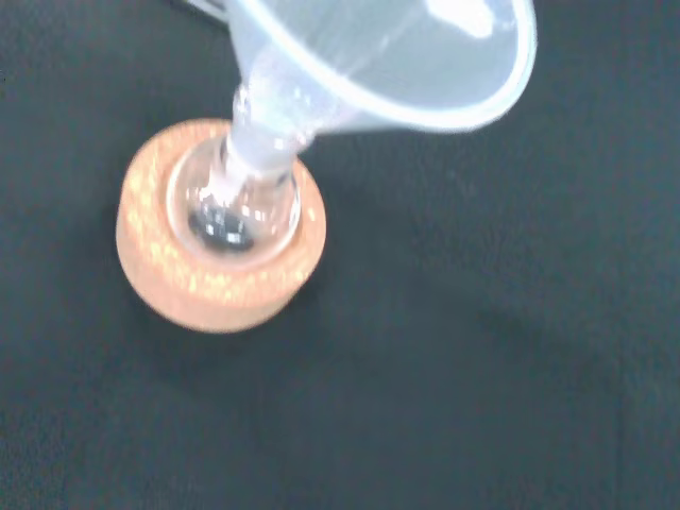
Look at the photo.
need distance pixel (32, 41) to the round-bottom flask near (236, 207) approximately 5 inches
What depth would a depth sensor at the camera report for the round-bottom flask near (236, 207)? approximately 9 inches
what is distance of pixel (431, 473) to the camera approximately 11 inches
Which of these two is further from the camera: pixel (315, 355), pixel (589, 228)? pixel (589, 228)
